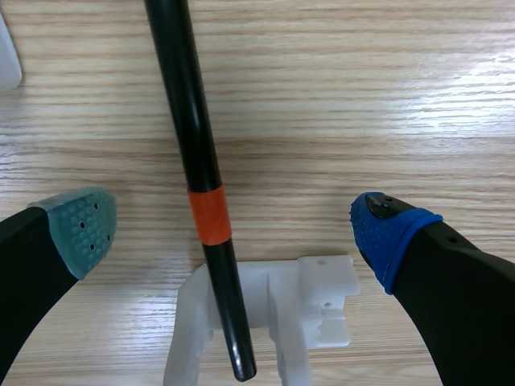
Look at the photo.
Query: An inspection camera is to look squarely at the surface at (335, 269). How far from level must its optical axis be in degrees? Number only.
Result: 2
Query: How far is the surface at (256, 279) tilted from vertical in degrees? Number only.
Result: 35
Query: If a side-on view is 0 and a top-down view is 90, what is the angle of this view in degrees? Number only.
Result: 58
